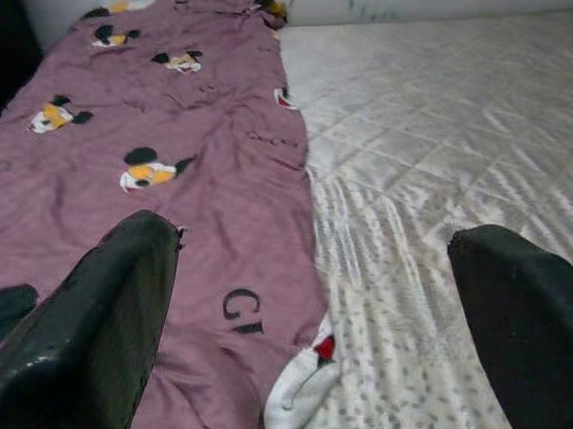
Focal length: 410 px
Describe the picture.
A mauve fabric with cartoon mouse faces lies over a pale quilted surface, with two dark gripper fingers in the foreground.
What is the true 3D distance from point x=335, y=413 to point x=40, y=125, in cm?
80.0 cm.
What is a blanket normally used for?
It is used to cover someone and keep them warm, especially while sleeping.
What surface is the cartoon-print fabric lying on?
A pale quilted, bed-like surface.
What's the distance from my viewpoint to the blanket near x=159, y=161, in cm?
72.5 cm.
